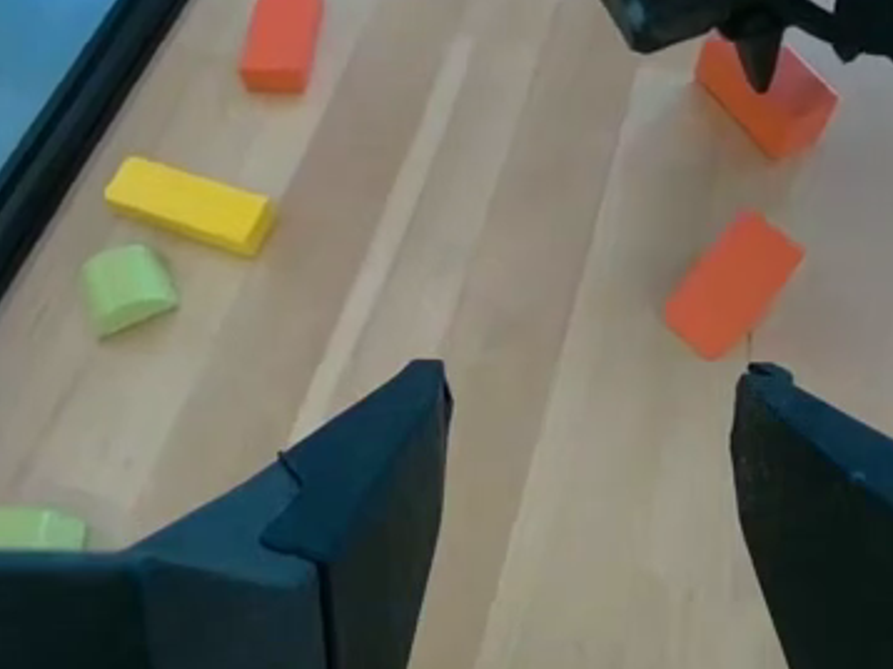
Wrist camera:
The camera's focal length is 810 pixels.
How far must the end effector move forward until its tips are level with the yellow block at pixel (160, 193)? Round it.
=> 25 cm
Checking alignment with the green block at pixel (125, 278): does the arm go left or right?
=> left
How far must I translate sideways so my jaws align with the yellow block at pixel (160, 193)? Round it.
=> left 17 cm
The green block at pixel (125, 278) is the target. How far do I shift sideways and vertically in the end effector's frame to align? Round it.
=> left 17 cm / down 7 cm
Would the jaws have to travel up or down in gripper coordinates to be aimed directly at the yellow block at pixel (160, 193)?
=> down
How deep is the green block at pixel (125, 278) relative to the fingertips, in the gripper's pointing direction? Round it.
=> 22 cm
